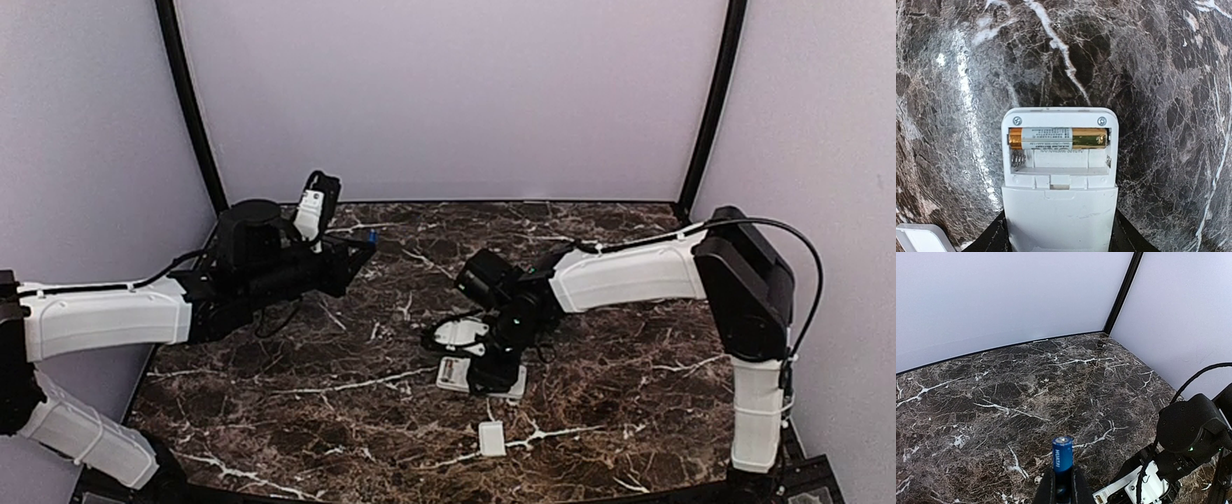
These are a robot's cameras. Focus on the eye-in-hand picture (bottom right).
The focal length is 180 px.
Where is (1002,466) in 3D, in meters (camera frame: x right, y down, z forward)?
(-0.099, 0.151, 0.277)

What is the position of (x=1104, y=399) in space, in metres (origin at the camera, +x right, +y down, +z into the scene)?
(0.121, 0.055, 0.470)

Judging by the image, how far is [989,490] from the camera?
0.238m

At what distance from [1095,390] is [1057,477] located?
1.364 ft

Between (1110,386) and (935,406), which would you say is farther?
(1110,386)

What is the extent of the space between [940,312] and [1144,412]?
2.000ft

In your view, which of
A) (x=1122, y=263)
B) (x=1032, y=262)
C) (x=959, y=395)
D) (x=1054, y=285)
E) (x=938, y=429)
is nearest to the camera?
(x=938, y=429)

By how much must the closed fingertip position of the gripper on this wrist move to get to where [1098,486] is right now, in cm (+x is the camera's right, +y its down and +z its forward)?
(6.9, 14.5, 19.5)

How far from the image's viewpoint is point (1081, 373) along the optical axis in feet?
1.732

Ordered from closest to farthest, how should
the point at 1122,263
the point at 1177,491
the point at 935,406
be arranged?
the point at 1177,491
the point at 935,406
the point at 1122,263

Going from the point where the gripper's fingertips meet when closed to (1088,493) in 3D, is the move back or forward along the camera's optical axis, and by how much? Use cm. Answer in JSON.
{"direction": "back", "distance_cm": 2.7}

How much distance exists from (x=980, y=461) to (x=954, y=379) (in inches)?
8.56

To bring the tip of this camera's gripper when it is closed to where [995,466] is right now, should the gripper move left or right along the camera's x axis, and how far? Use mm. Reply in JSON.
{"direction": "left", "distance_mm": 114}

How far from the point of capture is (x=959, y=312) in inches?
15.57

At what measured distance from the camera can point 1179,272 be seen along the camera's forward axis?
526 millimetres

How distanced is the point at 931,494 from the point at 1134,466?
333 millimetres

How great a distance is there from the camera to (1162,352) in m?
0.694

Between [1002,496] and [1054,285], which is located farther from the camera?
[1054,285]

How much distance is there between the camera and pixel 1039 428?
1.170 feet

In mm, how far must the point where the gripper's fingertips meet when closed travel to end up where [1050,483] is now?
20

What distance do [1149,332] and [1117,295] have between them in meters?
0.231

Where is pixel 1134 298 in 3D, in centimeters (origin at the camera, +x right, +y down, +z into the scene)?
(34.7, -37.1, 72.9)

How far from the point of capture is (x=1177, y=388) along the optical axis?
0.672 meters

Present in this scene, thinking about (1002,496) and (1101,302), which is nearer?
(1002,496)

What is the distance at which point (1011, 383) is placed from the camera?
1.413 feet

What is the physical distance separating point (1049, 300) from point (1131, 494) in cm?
56.8

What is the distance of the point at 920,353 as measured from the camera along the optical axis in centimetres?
38.4
